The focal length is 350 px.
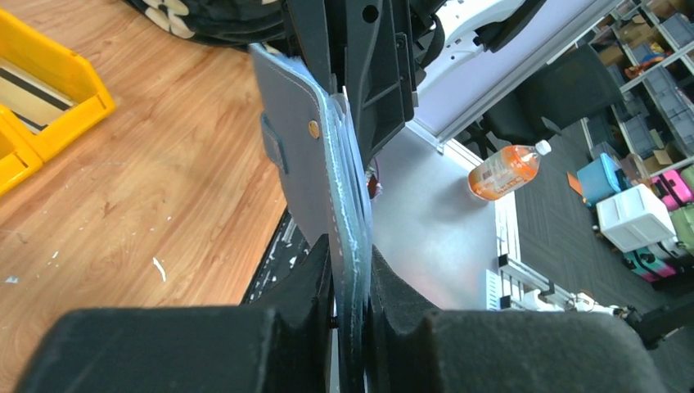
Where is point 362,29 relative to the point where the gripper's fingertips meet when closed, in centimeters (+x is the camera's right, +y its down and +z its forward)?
(0.5, -9.9, 1.6)

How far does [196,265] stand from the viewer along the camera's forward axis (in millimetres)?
468

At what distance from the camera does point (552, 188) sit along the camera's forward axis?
10.869ft

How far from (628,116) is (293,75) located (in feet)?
17.94

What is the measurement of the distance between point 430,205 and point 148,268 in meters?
0.57

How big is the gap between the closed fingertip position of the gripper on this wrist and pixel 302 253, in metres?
0.43

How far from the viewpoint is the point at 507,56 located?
0.76m

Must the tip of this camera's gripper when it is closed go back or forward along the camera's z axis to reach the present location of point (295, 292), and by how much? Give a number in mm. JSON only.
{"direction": "back", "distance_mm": 60}

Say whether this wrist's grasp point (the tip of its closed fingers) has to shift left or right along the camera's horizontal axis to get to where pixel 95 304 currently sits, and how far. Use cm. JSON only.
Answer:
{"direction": "left", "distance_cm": 28.7}

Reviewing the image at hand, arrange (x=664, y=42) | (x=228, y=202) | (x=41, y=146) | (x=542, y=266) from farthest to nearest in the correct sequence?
(x=664, y=42) > (x=542, y=266) > (x=228, y=202) > (x=41, y=146)

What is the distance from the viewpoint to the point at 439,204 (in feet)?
2.69

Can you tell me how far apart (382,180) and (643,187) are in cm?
348.4

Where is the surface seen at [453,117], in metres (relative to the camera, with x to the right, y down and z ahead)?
(0.258, -0.212, 0.905)

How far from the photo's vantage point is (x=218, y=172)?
0.55 meters

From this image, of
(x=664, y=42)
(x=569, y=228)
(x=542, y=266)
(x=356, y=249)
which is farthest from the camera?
(x=664, y=42)

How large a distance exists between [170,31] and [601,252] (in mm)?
3772

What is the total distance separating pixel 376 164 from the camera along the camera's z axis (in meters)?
0.76

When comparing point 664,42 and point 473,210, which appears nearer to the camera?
point 473,210

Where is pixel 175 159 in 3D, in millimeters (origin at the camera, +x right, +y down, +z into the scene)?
(-264, -61, 523)

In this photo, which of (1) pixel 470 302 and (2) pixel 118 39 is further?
(1) pixel 470 302

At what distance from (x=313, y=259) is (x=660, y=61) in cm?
575.5

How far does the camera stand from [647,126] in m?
4.02

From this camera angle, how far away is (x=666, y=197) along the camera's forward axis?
131.52 inches

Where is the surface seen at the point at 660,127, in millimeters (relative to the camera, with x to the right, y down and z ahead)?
(3422, -812, 3894)

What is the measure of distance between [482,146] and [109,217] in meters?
2.53

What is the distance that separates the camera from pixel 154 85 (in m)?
0.56
